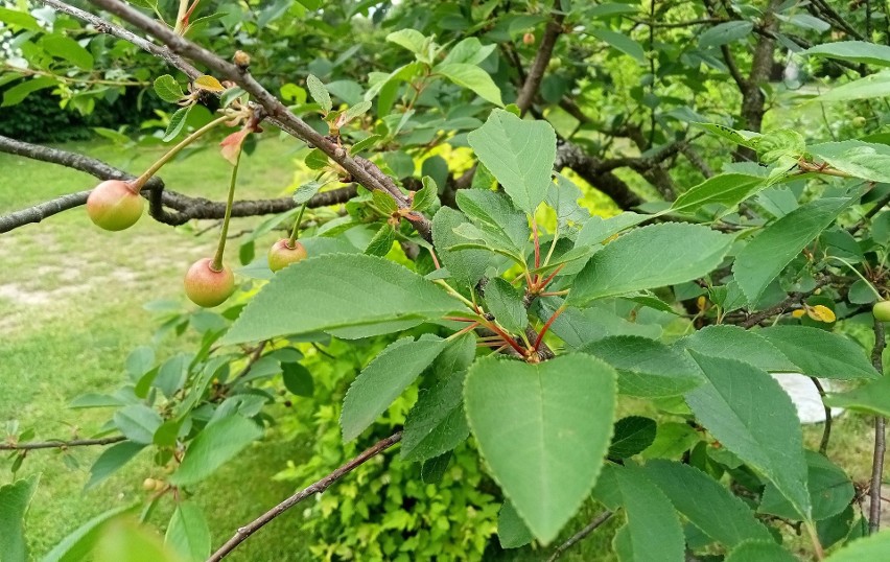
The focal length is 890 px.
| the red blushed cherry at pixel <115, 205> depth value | 24 cm |
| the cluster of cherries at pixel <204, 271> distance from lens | 27 cm |
